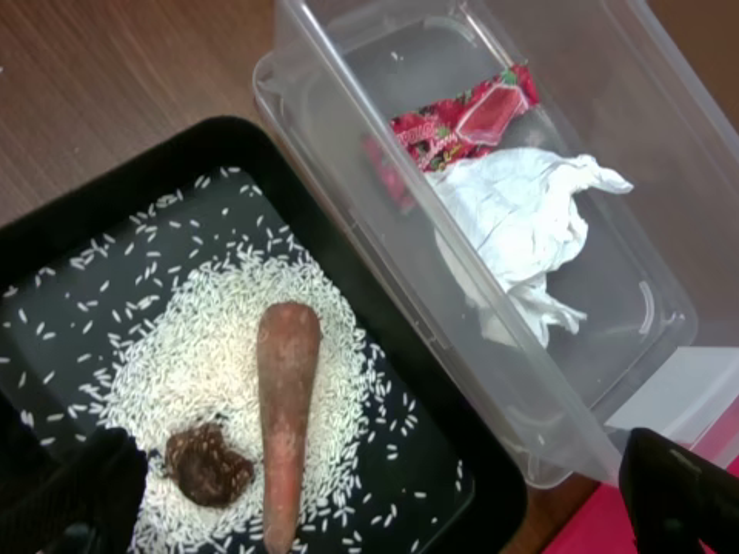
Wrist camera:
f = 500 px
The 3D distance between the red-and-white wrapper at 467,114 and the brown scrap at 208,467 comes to 263 millimeters.
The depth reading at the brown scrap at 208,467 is 254 millimeters.
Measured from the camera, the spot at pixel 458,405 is 273 millimeters away.
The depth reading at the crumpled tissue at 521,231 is 311 millimeters.
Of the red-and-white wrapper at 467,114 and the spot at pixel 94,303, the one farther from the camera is the red-and-white wrapper at 467,114.
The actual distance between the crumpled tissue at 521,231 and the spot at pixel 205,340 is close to 198 millimeters.
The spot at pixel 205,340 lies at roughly 270 millimeters from the camera.
